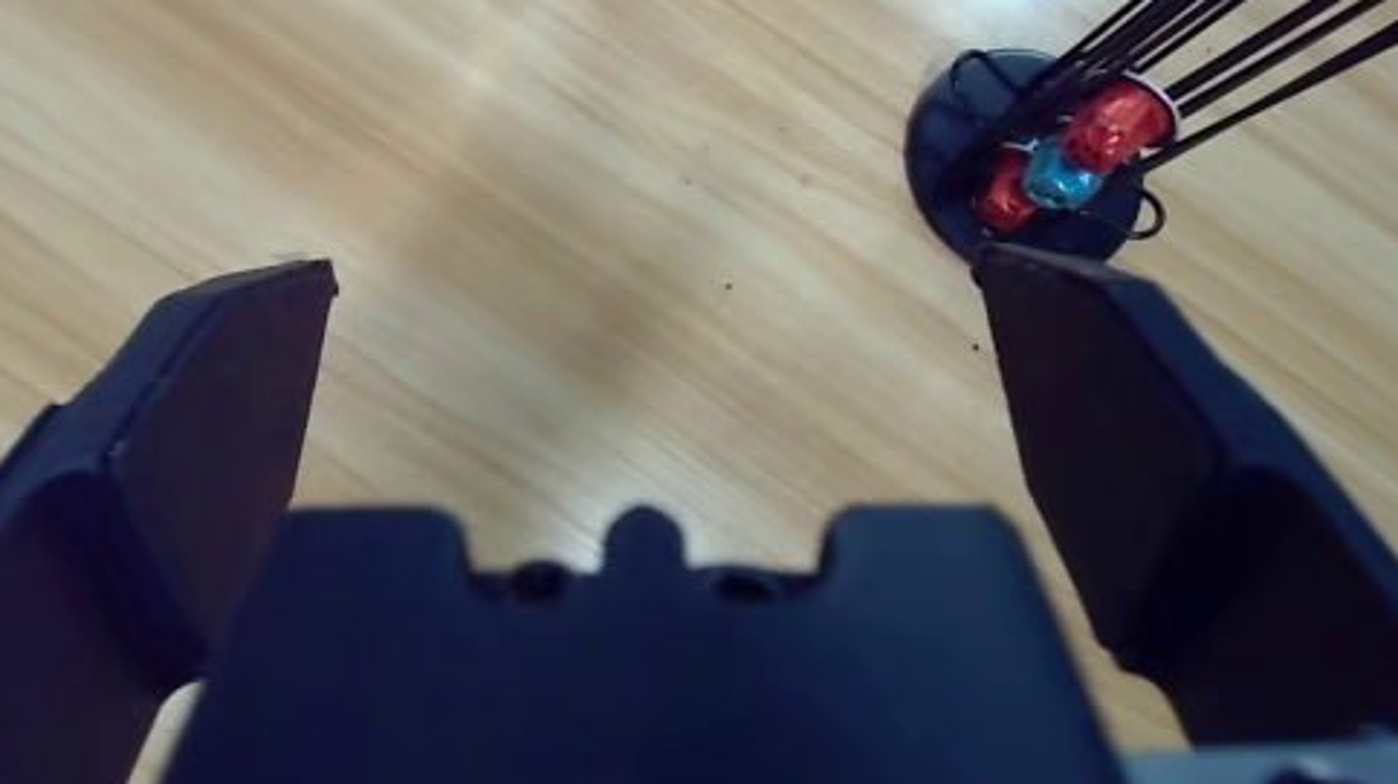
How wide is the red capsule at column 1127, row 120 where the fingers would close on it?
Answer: 2.4 cm
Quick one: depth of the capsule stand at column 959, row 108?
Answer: 38.5 cm
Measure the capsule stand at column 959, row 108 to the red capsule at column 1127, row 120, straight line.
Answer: 10.0 cm
